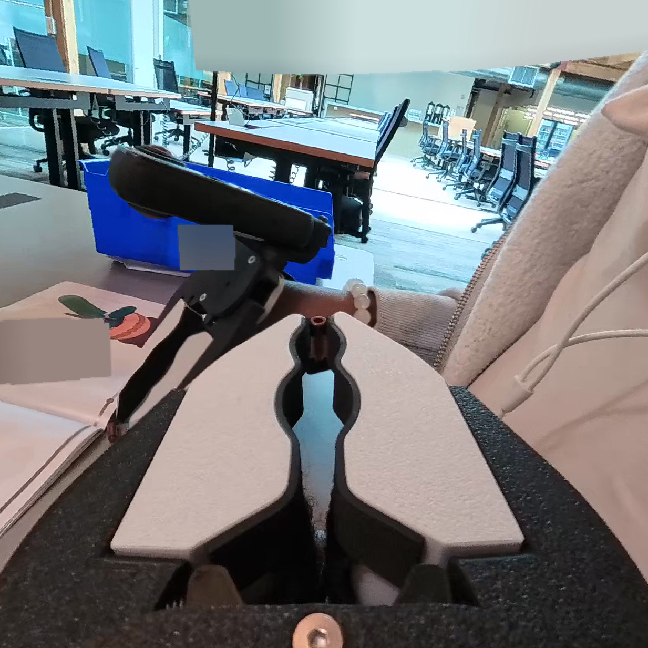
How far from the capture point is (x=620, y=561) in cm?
6.0

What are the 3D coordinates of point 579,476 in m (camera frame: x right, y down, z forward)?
(0.125, 0.076, 0.204)

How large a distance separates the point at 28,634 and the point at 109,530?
0.050 feet

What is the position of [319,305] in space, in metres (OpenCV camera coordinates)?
(-0.003, -0.012, 0.307)

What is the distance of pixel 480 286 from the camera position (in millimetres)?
300

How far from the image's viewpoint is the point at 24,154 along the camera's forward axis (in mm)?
3942

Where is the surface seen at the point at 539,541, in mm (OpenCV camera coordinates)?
(33, 33, 62)

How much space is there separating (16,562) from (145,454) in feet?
0.08

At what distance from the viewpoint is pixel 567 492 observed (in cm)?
7.0

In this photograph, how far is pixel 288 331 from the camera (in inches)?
4.56

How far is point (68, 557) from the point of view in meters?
0.06

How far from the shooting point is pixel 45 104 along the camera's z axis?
2.42m

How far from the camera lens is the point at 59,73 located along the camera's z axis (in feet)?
10.46

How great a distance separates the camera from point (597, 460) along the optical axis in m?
0.20

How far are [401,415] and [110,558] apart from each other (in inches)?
2.24
